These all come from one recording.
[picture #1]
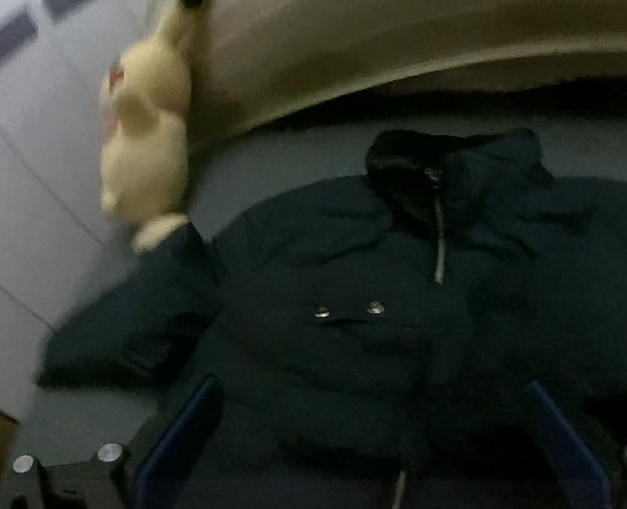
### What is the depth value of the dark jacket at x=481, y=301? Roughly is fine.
9 in

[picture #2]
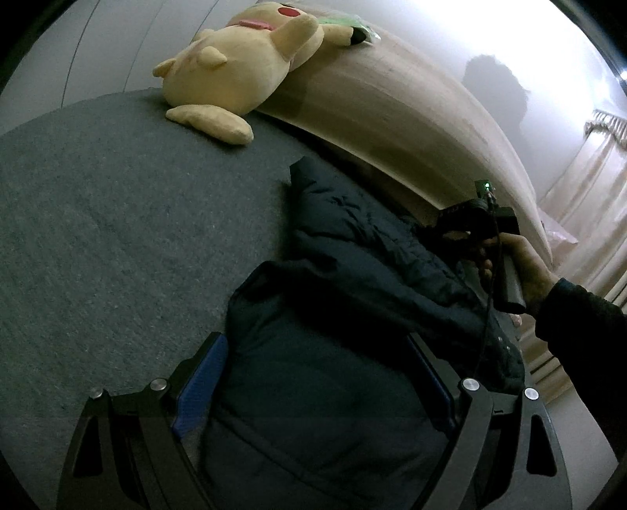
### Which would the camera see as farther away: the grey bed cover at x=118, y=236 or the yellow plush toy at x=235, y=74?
The yellow plush toy

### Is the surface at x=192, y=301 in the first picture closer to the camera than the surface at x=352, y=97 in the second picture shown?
Yes

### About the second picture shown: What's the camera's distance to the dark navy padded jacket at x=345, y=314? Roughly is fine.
6 in

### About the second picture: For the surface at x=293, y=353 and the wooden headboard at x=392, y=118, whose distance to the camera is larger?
The wooden headboard at x=392, y=118

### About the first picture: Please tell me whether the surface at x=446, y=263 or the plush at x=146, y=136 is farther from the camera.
The plush at x=146, y=136

